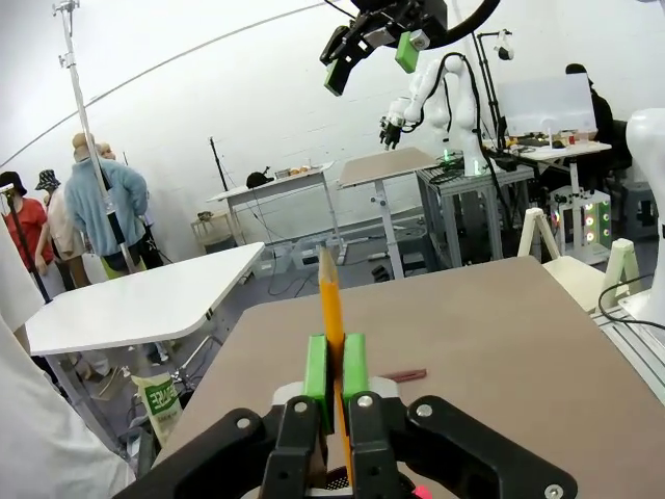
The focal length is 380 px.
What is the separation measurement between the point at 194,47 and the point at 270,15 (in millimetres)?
937

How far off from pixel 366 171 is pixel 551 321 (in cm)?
198.7

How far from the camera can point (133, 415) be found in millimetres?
1831

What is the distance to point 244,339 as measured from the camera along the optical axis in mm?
659

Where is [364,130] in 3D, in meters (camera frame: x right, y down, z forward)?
(0.330, -1.386, 3.877)

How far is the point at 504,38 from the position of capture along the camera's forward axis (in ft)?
6.93

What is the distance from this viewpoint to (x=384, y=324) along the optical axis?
1.951 ft

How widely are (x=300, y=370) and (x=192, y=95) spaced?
13.685 feet

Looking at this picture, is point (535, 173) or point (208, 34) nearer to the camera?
point (535, 173)

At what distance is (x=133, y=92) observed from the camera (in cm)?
382.1

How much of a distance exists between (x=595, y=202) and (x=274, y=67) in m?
3.33

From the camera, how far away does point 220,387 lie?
53.2 centimetres

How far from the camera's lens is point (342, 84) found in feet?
1.22

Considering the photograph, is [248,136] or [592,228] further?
[248,136]

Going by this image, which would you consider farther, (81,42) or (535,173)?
(81,42)

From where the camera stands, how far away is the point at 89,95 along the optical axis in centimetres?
383.8

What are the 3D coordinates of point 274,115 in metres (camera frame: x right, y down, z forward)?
(-0.638, -1.566, 3.874)

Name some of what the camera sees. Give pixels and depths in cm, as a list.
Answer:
- yellow-orange pen (331, 296): 14.2 cm
